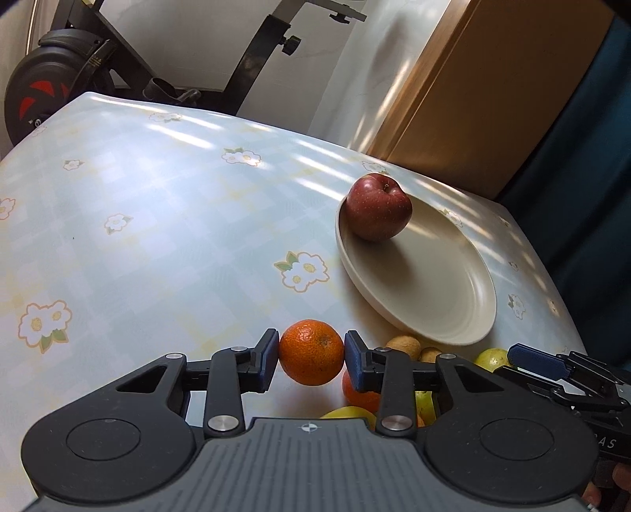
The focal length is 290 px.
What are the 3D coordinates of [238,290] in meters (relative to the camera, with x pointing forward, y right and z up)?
(0.209, -0.052, -0.018)

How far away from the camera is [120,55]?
47.9 centimetres

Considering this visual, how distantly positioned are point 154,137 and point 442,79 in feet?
1.403

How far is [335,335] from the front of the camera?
14.2 centimetres

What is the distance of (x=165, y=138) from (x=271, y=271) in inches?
8.61

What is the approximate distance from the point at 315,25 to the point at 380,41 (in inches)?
12.91

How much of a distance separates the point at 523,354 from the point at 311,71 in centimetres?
100.7

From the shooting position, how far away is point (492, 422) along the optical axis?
0.053m

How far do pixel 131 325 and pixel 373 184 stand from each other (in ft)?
0.734

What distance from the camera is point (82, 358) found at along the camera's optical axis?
13.4 centimetres

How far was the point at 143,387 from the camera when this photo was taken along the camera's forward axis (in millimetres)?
75

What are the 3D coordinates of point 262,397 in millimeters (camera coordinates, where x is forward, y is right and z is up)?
(167, -29, -82)

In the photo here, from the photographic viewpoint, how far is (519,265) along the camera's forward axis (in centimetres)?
41.2

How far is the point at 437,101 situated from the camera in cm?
40.0

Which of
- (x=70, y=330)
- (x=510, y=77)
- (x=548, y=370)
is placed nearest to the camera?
(x=70, y=330)

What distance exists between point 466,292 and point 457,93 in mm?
336

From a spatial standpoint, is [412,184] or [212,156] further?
[412,184]

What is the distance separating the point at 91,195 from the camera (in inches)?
8.13

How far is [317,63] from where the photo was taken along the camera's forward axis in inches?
32.72

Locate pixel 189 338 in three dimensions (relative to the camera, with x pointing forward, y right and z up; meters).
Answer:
(0.173, -0.077, -0.047)

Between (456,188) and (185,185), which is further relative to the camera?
(456,188)

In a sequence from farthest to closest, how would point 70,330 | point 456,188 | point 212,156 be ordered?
point 456,188
point 212,156
point 70,330

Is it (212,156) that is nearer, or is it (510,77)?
(212,156)
